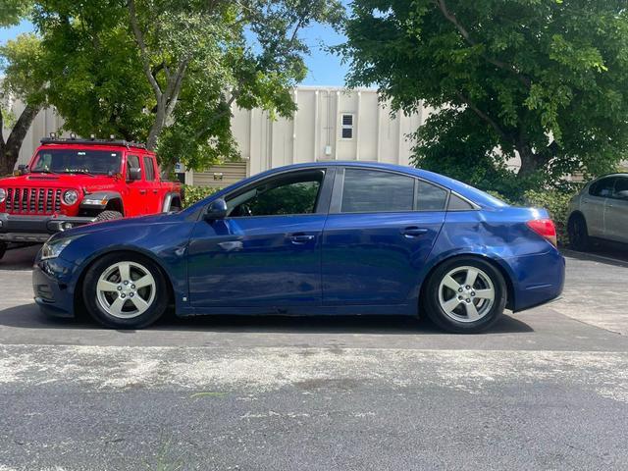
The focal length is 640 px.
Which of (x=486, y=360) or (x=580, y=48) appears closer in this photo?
(x=486, y=360)

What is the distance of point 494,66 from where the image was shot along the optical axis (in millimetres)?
14922

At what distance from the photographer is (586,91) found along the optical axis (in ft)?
46.2

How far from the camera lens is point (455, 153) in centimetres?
1709

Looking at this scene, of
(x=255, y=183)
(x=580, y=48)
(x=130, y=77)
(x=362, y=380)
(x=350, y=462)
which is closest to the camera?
(x=350, y=462)

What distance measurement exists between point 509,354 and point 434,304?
801mm

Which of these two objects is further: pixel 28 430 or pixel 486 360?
pixel 486 360

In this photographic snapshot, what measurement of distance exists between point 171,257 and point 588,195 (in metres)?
9.71

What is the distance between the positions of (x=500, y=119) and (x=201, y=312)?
500 inches

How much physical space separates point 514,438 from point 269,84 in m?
14.8

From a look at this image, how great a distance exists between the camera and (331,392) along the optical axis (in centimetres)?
421

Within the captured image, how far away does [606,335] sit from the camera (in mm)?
6078

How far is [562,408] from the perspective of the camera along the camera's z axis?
4.00 metres

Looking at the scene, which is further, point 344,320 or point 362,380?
point 344,320

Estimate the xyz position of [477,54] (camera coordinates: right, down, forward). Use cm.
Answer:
(350, -388, 1373)

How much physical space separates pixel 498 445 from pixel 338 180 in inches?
117

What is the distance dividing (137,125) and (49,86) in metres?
3.14

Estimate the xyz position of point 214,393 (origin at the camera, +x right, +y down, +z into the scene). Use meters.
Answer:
(-0.64, 1.03, 4.14)

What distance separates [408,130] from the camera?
29.8 metres

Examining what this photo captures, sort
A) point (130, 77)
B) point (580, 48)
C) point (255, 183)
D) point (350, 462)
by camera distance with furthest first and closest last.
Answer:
point (130, 77) > point (580, 48) > point (255, 183) > point (350, 462)

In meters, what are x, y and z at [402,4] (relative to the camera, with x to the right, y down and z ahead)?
(2.04, -5.31, 14.70)

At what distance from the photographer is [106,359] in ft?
15.9

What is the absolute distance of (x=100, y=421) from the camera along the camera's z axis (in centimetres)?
368
